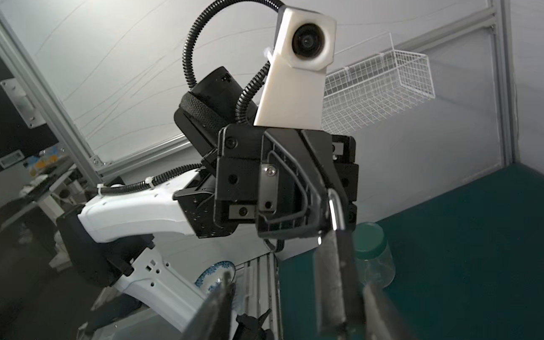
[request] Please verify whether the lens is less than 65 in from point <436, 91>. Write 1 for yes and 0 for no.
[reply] 1
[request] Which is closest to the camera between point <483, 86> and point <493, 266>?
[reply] point <493, 266>
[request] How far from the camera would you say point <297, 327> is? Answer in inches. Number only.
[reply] 25.2
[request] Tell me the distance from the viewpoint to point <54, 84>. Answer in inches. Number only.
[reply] 25.5
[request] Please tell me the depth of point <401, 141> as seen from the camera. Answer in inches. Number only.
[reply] 28.7
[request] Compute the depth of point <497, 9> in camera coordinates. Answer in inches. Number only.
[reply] 23.0
